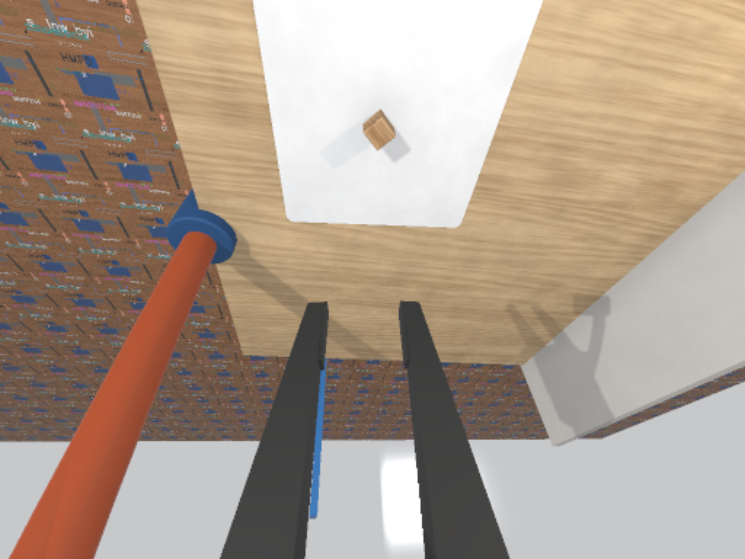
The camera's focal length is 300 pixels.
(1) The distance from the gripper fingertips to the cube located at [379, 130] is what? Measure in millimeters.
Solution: ~259 mm
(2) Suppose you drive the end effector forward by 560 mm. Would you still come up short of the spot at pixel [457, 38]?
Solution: No
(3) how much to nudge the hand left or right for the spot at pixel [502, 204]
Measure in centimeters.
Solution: Right by 20.0 cm
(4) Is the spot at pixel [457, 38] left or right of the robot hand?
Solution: Right
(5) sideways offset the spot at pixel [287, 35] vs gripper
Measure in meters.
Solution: Left by 0.069 m
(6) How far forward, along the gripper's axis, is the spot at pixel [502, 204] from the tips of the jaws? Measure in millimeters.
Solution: ~287 mm
